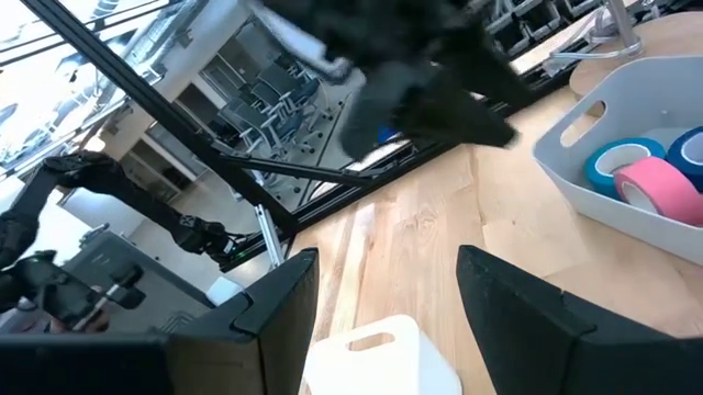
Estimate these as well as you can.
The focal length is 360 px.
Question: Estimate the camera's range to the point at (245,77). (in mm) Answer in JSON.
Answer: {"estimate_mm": 5055}

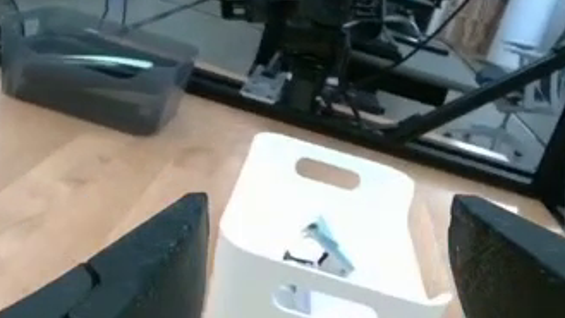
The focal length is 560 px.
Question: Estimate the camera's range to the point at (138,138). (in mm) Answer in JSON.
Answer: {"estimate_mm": 587}

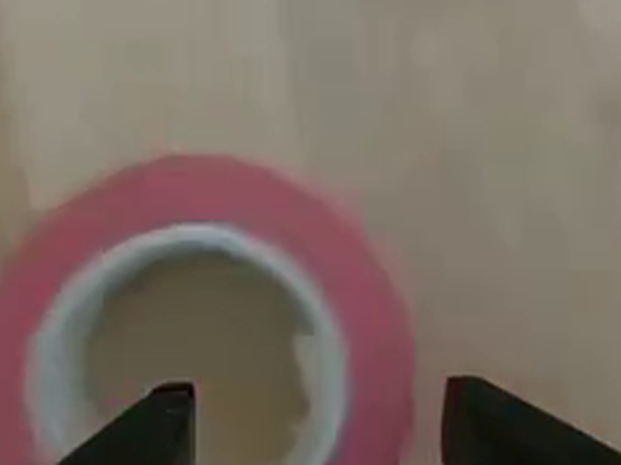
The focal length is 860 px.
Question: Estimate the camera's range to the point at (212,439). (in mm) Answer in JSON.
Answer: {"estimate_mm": 136}

